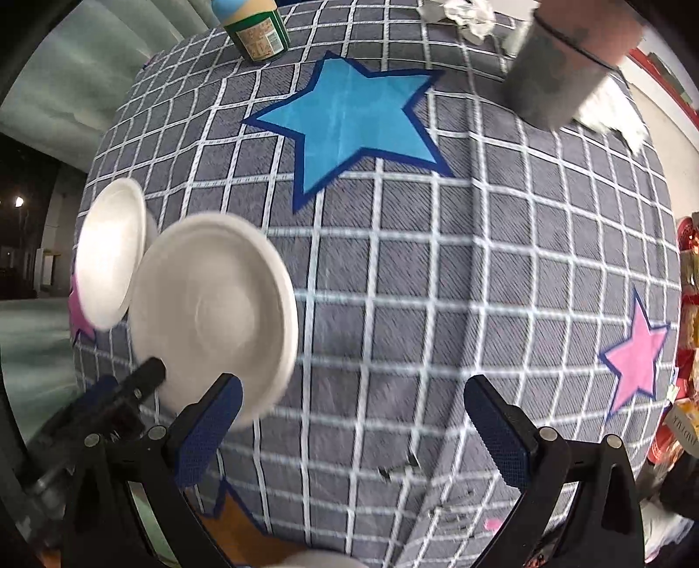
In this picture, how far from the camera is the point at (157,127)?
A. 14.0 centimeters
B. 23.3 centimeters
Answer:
B
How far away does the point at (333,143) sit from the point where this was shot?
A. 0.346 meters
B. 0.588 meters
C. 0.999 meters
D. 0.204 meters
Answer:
D
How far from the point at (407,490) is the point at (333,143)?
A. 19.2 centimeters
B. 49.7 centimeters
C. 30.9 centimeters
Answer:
C
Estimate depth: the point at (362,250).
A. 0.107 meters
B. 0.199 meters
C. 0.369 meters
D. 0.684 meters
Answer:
B
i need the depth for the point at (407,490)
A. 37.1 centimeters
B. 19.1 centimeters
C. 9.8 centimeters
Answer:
B
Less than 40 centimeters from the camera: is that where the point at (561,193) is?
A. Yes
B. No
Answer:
A
